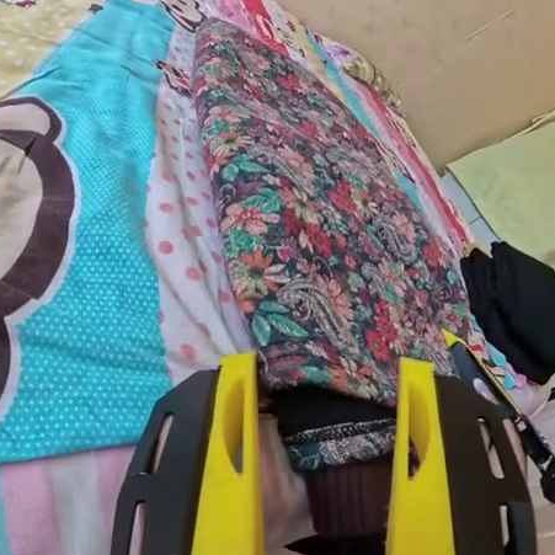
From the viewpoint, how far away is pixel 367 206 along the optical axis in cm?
34.2

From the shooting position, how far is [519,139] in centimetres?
163.9

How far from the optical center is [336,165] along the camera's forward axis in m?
0.35

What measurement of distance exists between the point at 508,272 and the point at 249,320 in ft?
2.30

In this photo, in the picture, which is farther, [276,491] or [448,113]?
[448,113]

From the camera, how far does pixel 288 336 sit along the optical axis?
0.17m

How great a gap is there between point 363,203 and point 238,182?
5.83 inches

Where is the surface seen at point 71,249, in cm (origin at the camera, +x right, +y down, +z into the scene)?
(-9.8, -1.8, 15.6)

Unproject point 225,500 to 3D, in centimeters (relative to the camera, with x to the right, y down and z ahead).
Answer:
(-1.3, 4.8, 6.7)

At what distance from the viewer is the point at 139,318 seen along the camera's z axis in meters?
0.16

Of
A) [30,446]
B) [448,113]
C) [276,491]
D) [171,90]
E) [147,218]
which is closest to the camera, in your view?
[30,446]

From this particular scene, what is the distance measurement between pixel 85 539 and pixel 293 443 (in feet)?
0.34

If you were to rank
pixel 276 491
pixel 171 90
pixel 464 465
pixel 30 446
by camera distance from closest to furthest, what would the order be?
pixel 464 465 < pixel 30 446 < pixel 276 491 < pixel 171 90

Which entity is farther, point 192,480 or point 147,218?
point 147,218

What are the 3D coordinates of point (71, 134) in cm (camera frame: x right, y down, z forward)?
(-13.3, -9.8, 20.3)

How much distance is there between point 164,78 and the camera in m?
0.35

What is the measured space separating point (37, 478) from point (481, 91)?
80.84 inches

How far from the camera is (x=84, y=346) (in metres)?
0.13

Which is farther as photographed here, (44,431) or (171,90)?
(171,90)

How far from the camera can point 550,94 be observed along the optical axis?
1448 mm

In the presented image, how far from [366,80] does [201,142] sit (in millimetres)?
1169

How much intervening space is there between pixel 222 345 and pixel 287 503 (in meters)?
0.09

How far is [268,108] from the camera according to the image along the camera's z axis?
0.36m
